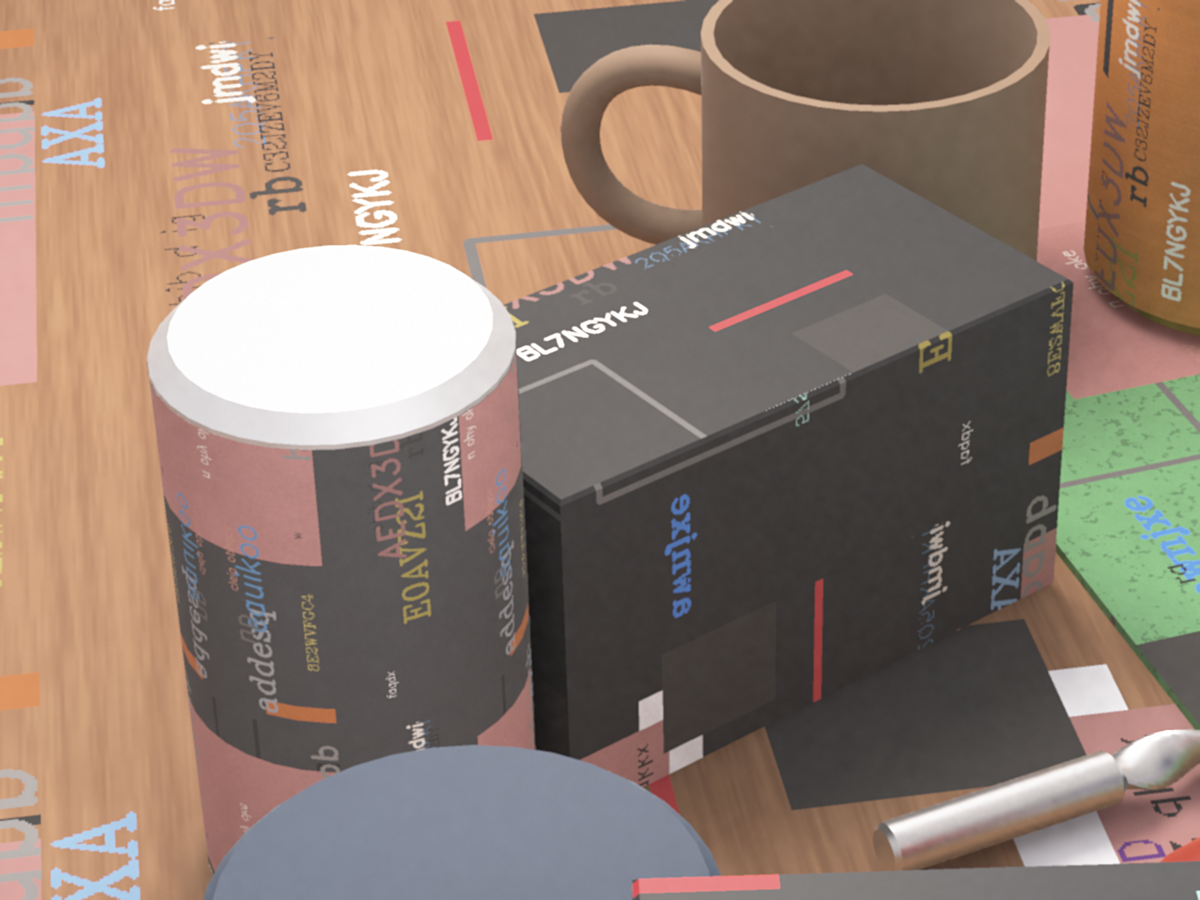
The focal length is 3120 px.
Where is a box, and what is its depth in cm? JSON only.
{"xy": [779, 464], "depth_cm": 61.8}
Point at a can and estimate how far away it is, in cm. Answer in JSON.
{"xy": [341, 520], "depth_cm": 54.0}
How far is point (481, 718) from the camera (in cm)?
57.7
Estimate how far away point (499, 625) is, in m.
0.572
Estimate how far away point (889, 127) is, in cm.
71.6
